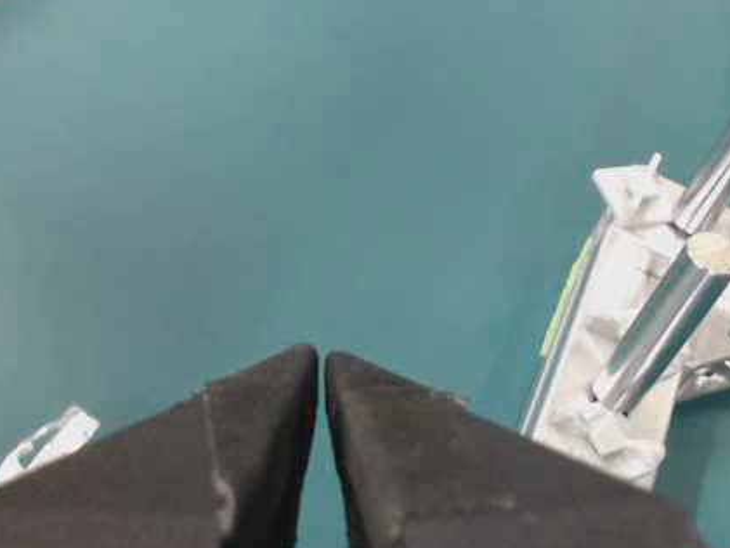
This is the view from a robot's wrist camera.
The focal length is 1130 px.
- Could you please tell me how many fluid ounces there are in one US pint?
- There are 16 US fluid ounces in one US pint.
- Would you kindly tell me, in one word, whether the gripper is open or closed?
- Closed
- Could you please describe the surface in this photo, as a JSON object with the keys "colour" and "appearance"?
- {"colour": "teal", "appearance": "plain and smooth"}
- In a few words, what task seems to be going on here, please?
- Unclear; no object is visibly being handled
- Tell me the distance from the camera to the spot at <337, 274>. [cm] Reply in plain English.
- The spot at <337, 274> sits about 31.8 centimeters away.
